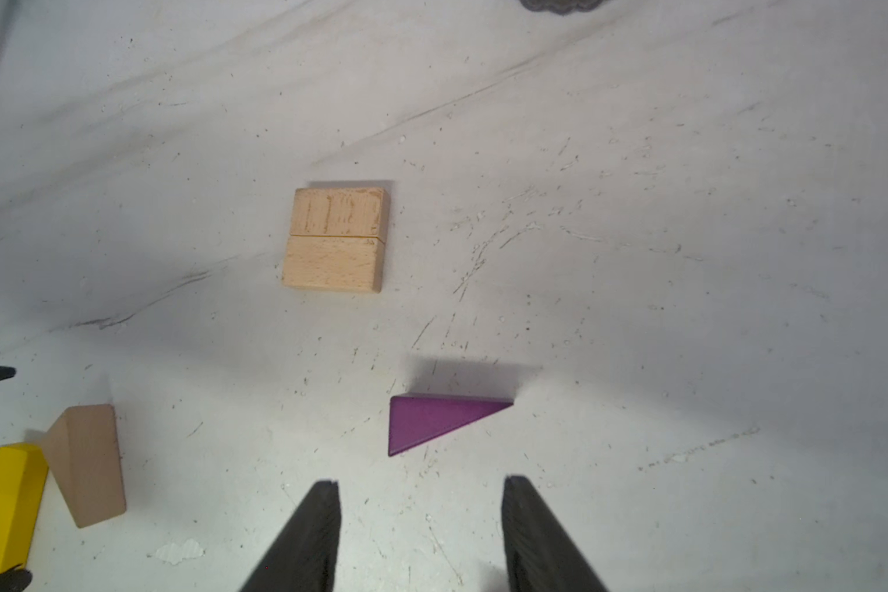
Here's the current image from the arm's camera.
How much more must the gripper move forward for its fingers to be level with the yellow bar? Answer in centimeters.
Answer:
10.9 centimeters
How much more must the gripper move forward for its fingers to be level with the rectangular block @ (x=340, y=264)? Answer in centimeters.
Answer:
15.1 centimeters
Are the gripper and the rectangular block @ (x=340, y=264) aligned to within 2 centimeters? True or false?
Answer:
false
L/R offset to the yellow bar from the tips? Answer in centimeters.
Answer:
left by 27.0 centimeters
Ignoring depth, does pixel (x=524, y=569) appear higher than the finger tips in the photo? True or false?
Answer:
false
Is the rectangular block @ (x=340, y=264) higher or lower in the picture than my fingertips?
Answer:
higher
